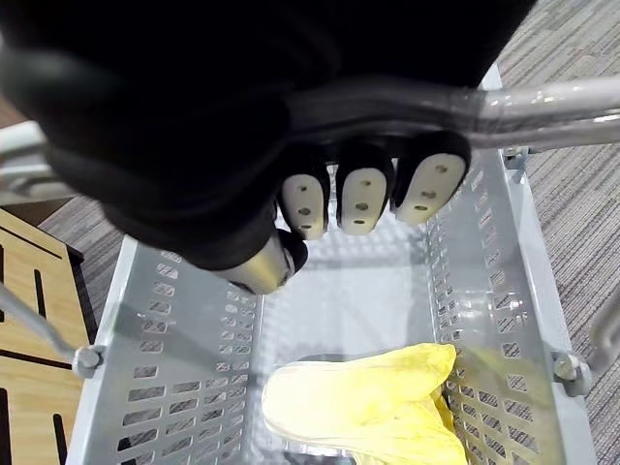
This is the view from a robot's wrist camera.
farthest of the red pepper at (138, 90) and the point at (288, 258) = not in the image
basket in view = yes
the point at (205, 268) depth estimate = 8.2 centimeters
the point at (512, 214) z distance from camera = 14.1 centimeters
